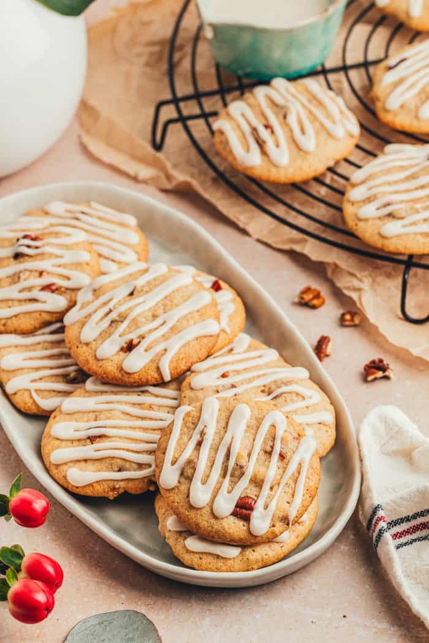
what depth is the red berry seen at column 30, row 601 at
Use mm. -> about 398 mm
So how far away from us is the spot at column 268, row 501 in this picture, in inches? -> about 16.3 in
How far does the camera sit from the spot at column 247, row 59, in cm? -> about 58.9 cm
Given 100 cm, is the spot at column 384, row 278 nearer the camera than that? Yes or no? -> yes
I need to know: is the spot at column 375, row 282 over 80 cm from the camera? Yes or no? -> no
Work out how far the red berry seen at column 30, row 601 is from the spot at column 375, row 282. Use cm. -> about 23.3 cm
